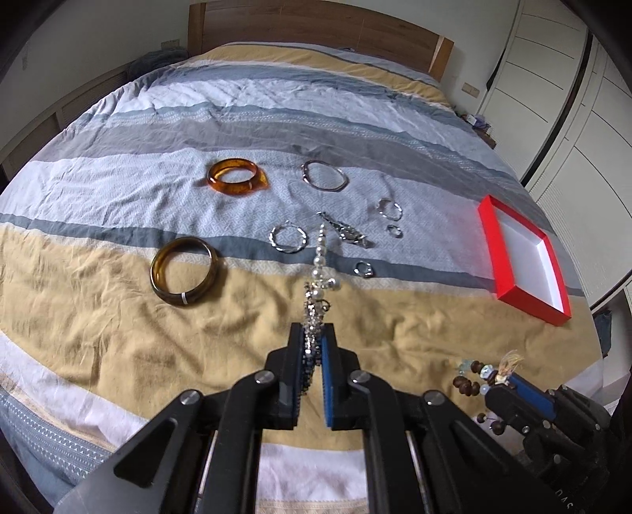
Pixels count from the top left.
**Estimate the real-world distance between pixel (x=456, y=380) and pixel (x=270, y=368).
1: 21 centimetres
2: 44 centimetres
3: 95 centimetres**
1

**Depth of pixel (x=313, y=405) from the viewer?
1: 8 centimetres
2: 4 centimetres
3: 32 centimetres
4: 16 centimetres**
4

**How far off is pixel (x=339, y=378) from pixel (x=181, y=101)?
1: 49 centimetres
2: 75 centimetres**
2

